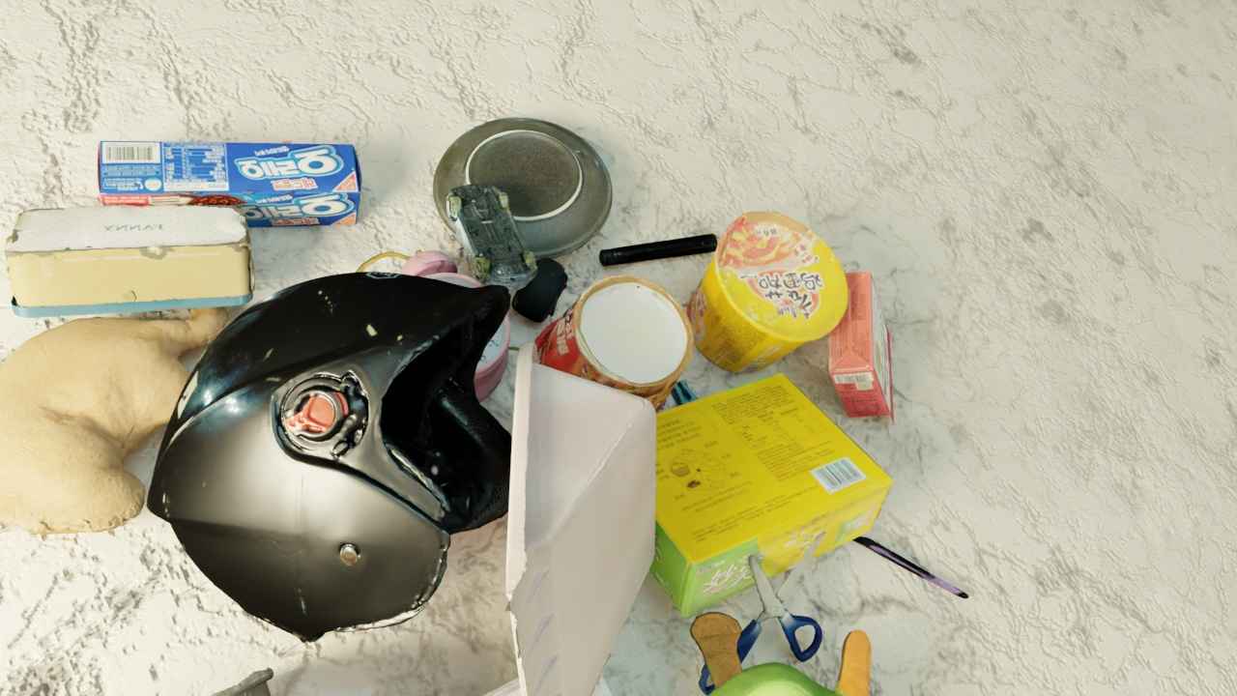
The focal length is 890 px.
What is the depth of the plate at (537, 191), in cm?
87.3
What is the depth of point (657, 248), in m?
0.903
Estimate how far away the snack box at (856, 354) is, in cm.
89.9
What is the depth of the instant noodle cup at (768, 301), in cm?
86.8
